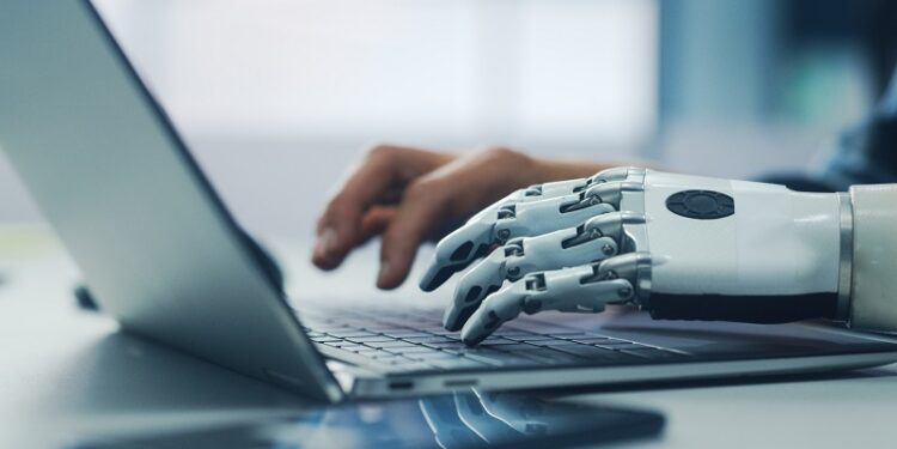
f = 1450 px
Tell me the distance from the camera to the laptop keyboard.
approximately 59.6 centimetres

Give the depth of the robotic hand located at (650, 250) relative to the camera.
approximately 61.8 centimetres

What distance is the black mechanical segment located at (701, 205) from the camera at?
approximately 63.4 centimetres

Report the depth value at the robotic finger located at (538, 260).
approximately 63.4 centimetres

